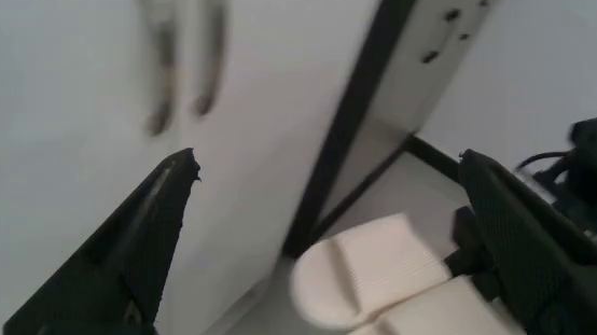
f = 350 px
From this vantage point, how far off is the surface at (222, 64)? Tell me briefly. Relative to the camera, the surface at (222, 64) sits at a depth of 321 mm.
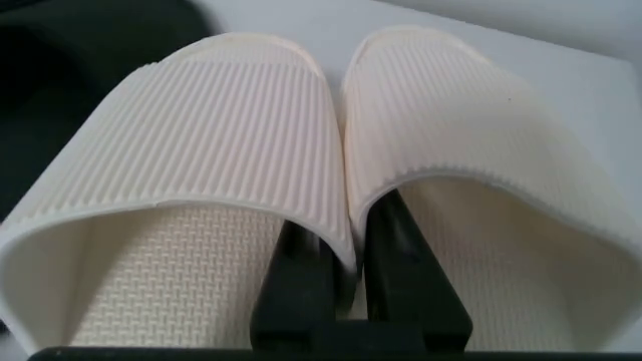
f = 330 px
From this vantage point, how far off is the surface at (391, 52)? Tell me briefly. Relative to the camera, the surface at (391, 52) sits at a depth of 147 mm.
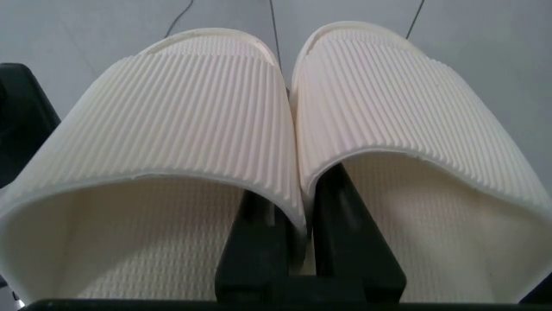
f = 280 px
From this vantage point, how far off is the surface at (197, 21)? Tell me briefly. Relative to the camera, the surface at (197, 21) sits at a depth of 1036 mm.
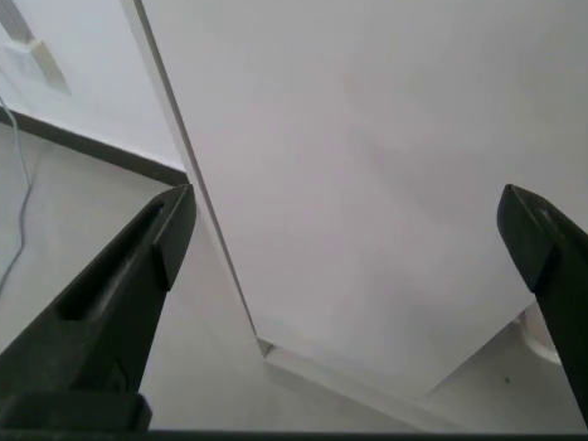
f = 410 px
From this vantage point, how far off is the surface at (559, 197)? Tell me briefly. Relative to the camera, the surface at (559, 197) sits at a depth of 208 mm.
